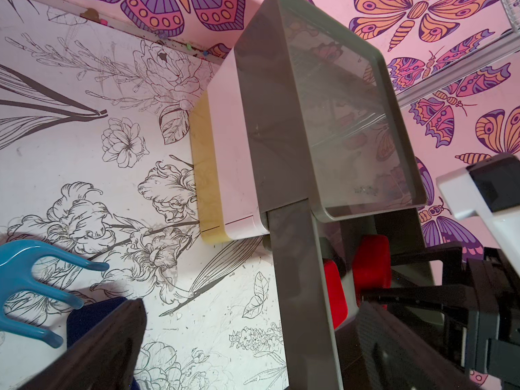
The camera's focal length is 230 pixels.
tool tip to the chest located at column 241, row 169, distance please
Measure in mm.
161 mm
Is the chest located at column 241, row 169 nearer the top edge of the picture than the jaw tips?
yes
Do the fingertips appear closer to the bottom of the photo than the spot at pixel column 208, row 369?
no
